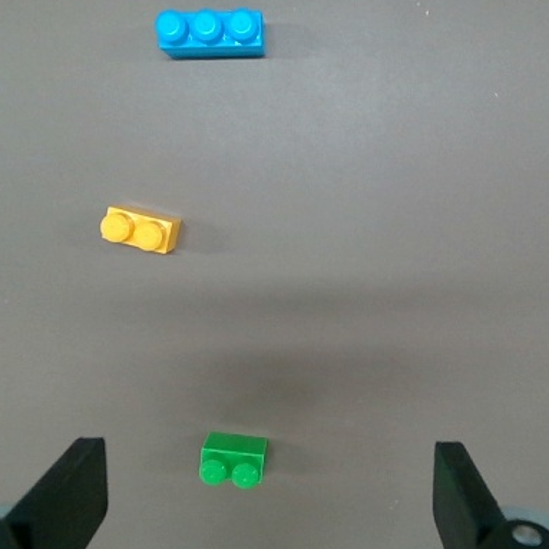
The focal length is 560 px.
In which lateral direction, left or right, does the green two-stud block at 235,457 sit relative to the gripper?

Hmm, left.

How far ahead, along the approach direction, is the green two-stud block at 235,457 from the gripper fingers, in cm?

About 36.7 cm, forward only.

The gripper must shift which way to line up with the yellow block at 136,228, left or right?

My answer: left.

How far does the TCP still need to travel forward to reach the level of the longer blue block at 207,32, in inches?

13.5 in.

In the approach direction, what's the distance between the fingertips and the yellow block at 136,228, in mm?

354 mm.

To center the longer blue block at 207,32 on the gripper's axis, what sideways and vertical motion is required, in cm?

Aligning the claw with the longer blue block at 207,32 in gripper coordinates takes 7.9 cm to the left and 21.8 cm up.

